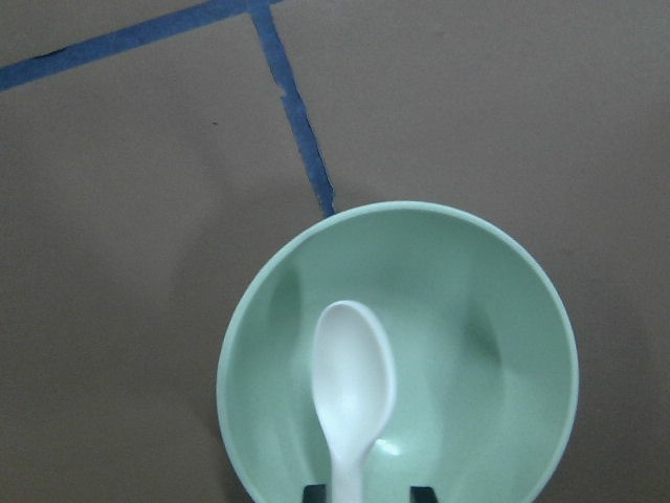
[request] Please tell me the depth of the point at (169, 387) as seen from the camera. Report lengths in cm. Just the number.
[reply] 22.7
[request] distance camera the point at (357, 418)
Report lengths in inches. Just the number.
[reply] 7.3
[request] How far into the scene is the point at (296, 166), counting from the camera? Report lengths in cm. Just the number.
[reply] 23.1
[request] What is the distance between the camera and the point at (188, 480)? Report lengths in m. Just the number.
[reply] 0.228
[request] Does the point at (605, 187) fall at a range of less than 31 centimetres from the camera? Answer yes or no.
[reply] Yes
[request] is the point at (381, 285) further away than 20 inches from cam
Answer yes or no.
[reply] No
